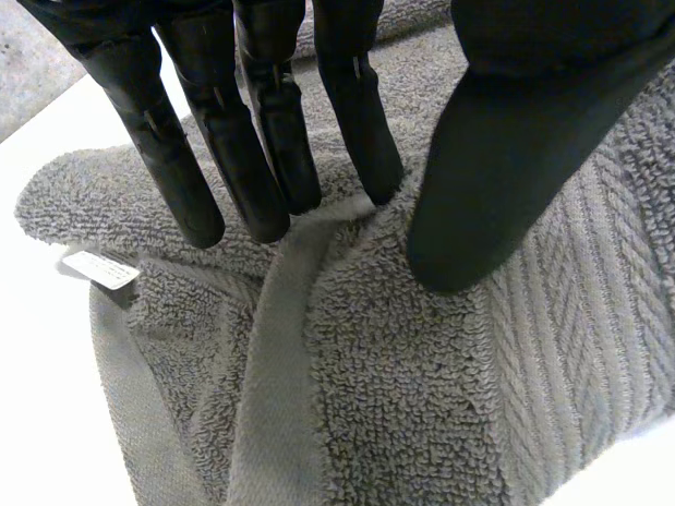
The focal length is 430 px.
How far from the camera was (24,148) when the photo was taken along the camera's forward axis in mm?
506

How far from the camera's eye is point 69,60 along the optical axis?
619mm

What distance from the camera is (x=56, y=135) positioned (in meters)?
0.50

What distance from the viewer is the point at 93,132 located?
475 mm

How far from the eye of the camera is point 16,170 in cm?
46.4

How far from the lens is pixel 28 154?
489 mm

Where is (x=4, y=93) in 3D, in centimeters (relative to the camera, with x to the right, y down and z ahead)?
(-43.4, -20.9, 55.6)

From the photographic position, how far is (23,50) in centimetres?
57.0

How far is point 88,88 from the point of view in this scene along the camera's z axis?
0.59 metres

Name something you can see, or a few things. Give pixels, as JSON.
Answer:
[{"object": "small white label", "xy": [99, 270]}]
